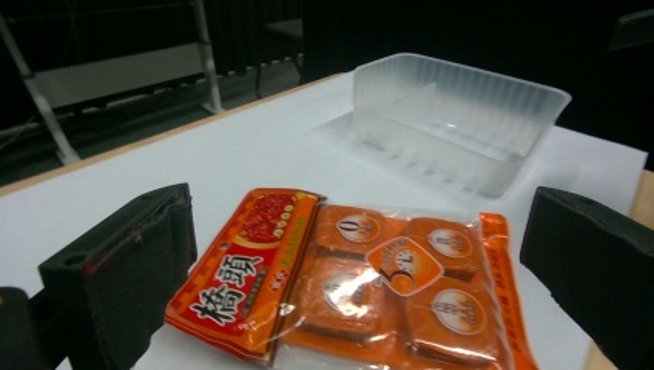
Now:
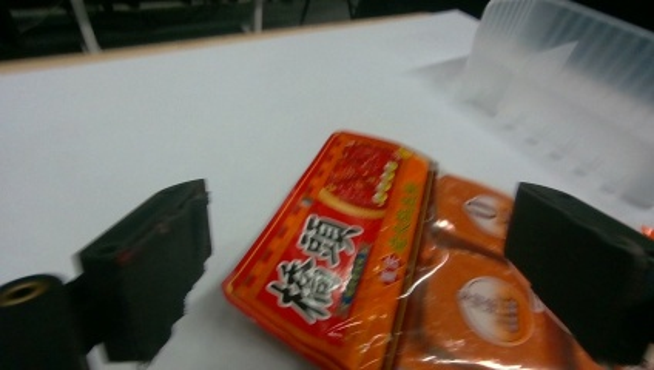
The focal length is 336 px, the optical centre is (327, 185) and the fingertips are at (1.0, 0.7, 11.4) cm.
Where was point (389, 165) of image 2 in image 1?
[287, 208]
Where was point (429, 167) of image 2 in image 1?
[315, 203]
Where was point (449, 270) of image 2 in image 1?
[319, 271]
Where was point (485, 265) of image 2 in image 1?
[346, 263]
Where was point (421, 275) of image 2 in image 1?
[299, 279]
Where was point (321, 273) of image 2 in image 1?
[231, 292]
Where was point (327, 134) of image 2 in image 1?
[245, 194]
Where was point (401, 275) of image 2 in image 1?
[285, 282]
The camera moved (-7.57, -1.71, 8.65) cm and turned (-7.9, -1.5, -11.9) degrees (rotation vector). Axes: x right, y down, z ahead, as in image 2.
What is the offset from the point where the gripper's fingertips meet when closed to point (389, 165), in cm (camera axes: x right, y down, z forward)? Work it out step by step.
Same point in image 1: (287, 208)
Lens distortion: small
With the camera's turn undone = (287, 208) rotated by (7.9, 1.5, 11.9) degrees = (297, 154)
Disparity in x = 297 − 389 = -92 px
Pixels from centre = 297 − 327 = -30 px
Depth = (focal length × move right − pixels from centre × move ahead) ÷ disparity = (336 × (-7.57) − (-30) × 8.65) ÷ (-92) = (-2543.52 − (-259.5)) ÷ (-92) = -2284.02 ÷ (-92) = 24.8 cm
Right of the camera = (x − centre x) × depth ÷ focal length = (389 − 327) × 24.8 ÷ 336 = 4.6 cm
Down from the camera = (y − centre y) × depth ÷ focal length = (165 − 185) × 24.8 ÷ 336 = -1.5 cm
From the fingertips = (right, down, depth) − fingertips = (4.6, -1.5, 24.8) − (1.0, 0.7, 11.4) = (3.6, -2.2, 13.4) cm
Between the fingers? no
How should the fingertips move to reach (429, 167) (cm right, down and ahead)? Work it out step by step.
Same point in image 1: (315, 203)
Lens distortion: small
With the camera's turn undone = (315, 203) rotated by (7.9, 1.5, 11.9) degrees = (325, 155)
Disparity in x = 325 − 429 = -104 px
Pixels from centre = 325 − 327 = -2 px
Depth = (focal length × move right − pixels from centre × move ahead) ÷ disparity = (336 × (-7.57) − (-2) × 8.65) ÷ (-104) = (-2543.52 − (-17.3)) ÷ (-104) = -2526.22 ÷ (-104) = 24.3 cm
Right of the camera = (x − centre x) × depth ÷ focal length = (429 − 327) × 24.3 ÷ 336 = 7.4 cm
Down from the camera = (y − centre y) × depth ÷ focal length = (167 − 185) × 24.3 ÷ 336 = -1.3 cm
From the fingertips = (right, down, depth) − fingertips = (7.4, -1.3, 24.3) − (1.0, 0.7, 11.4) = (6.4, -2.0, 12.9) cm
Between the fingers? no
